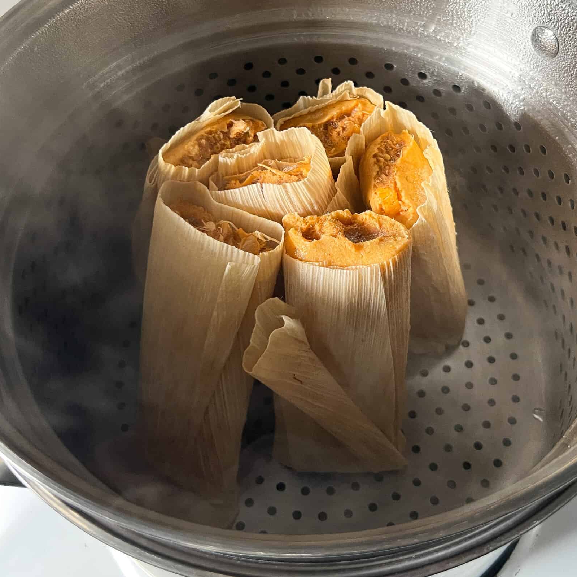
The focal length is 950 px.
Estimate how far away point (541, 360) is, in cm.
40.5
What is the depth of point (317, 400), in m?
0.344
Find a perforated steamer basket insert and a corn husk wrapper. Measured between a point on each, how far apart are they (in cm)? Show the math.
Perforated steamer basket insert: pixel (447, 394), depth ~ 40.5 cm
Corn husk wrapper: pixel (199, 339), depth ~ 35.2 cm
Offset in the image plane ~ 10.2 cm
Depth offset = 40.5 - 35.2 = 5.3 cm
Total distance = sqrt(offset in the image plane**2 + depth offset**2) = sqrt(10.2**2 + 5.3**2) = 11.5 cm
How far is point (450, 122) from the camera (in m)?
0.399
